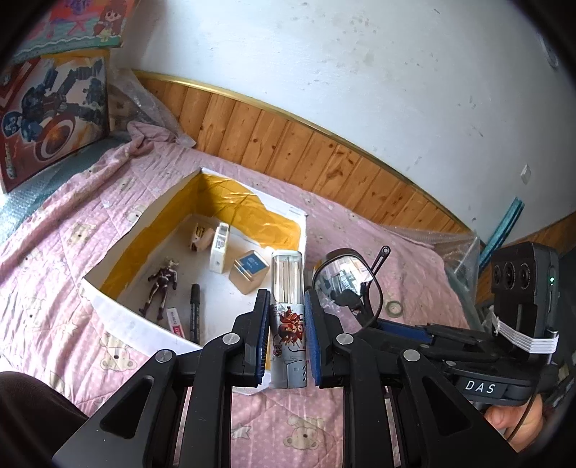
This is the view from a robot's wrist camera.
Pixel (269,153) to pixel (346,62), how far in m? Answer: 0.414 m
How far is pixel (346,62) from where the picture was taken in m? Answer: 0.509 m
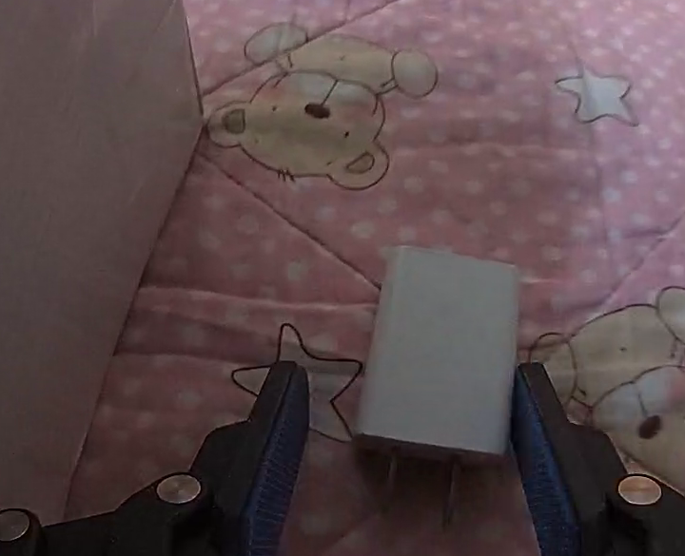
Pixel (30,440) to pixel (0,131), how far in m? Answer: 0.056 m
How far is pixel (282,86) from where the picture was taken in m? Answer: 0.167 m
